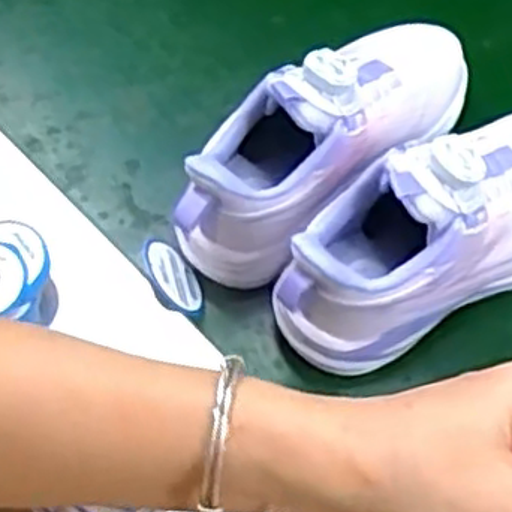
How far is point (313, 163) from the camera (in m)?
0.483
